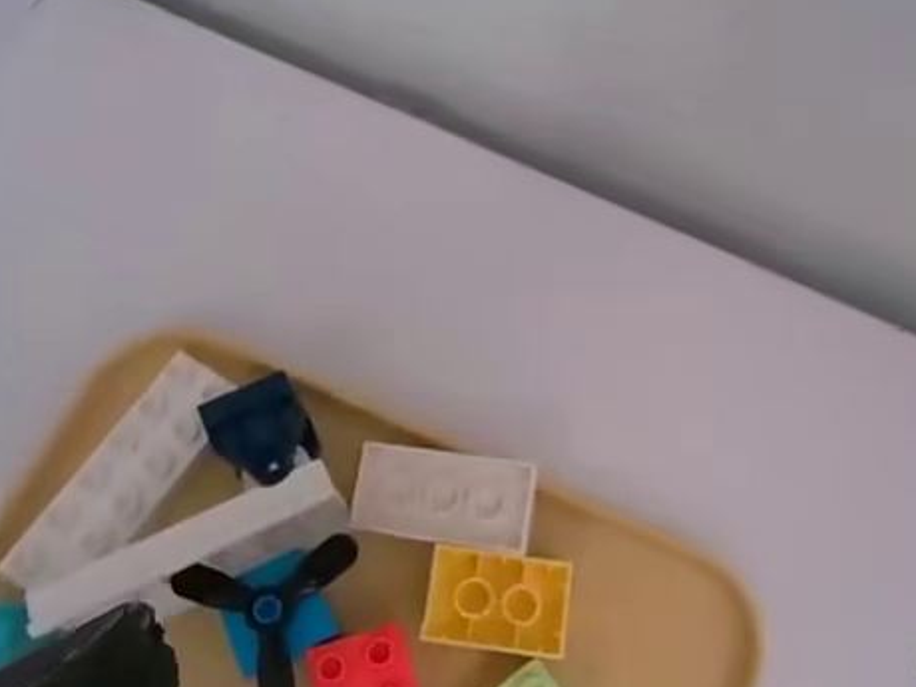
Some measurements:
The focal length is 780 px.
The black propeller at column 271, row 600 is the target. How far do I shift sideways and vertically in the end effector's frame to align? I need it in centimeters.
Left by 8.9 cm and down by 11.0 cm.

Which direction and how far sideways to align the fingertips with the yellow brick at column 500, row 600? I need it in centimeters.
Left by 1.4 cm.

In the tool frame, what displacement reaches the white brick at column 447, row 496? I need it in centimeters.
Left by 3.4 cm, down by 9.4 cm and forward by 16.4 cm.

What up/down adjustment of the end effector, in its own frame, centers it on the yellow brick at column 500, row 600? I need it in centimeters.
Down by 11.5 cm.

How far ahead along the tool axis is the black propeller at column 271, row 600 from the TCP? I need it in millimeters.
Approx. 127 mm.

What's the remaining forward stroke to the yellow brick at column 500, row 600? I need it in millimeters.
Approx. 134 mm.

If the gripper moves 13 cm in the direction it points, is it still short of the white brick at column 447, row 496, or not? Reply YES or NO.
YES.

